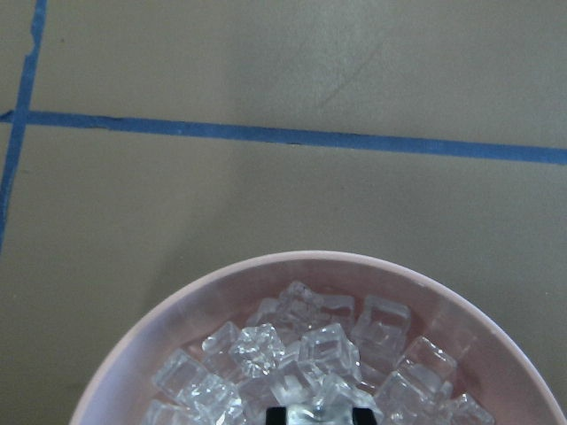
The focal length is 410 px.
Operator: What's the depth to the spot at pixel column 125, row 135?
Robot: Approx. 280 mm.
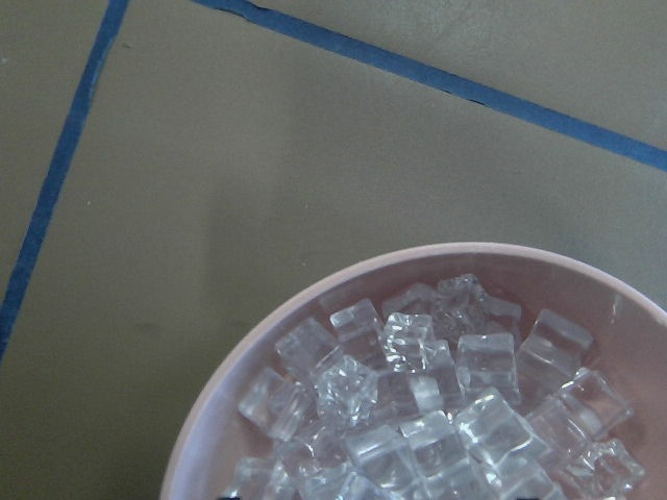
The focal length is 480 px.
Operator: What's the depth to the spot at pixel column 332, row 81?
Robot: Approx. 252 mm.
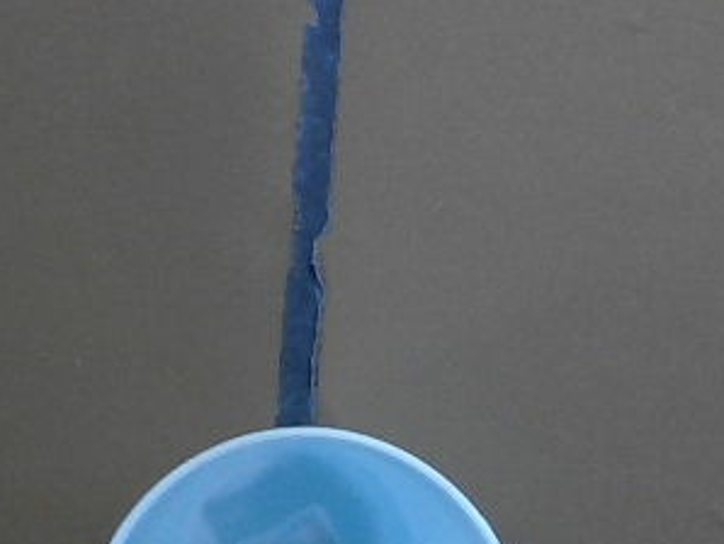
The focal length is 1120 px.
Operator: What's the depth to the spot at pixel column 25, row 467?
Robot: Approx. 270 mm.
